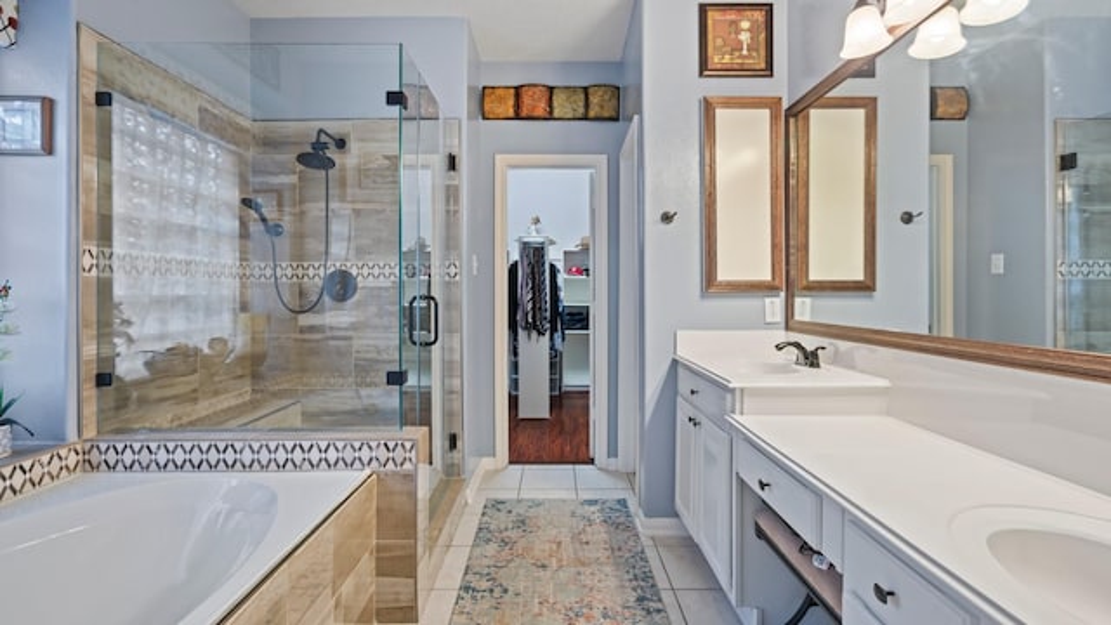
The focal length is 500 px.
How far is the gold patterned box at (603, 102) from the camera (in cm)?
332.4
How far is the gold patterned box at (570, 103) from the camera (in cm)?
332.2
